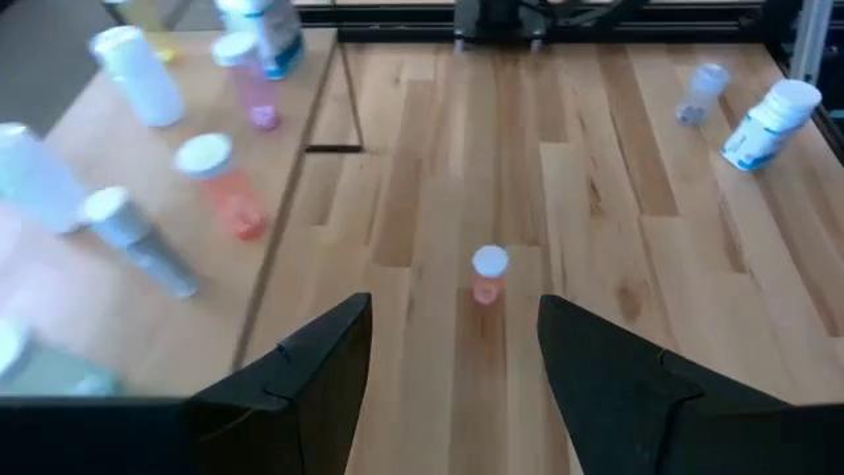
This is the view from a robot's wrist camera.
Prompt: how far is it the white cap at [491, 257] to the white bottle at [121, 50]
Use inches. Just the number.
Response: 11.4

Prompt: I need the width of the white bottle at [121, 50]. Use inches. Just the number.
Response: 1.2

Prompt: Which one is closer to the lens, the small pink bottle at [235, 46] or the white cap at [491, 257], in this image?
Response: small pink bottle

